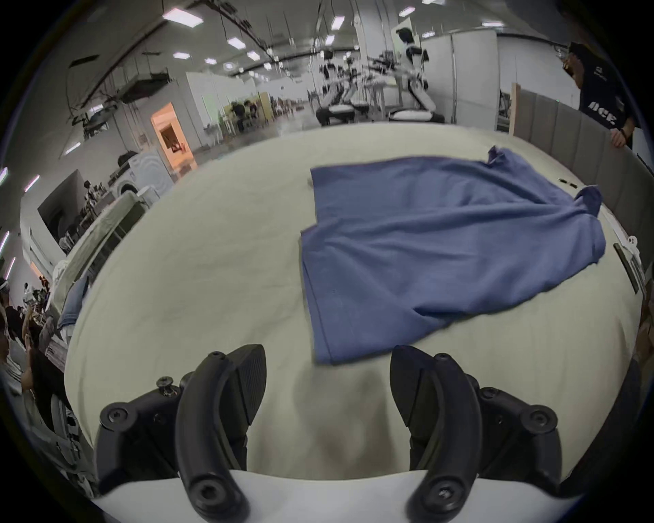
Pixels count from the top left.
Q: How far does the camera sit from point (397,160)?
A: 31.1 centimeters
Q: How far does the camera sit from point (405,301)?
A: 13.7 centimeters
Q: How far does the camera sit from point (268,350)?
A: 13.6 centimeters
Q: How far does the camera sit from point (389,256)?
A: 16.9 centimeters
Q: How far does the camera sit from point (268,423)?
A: 9.8 centimeters
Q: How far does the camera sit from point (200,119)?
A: 424.9 centimeters
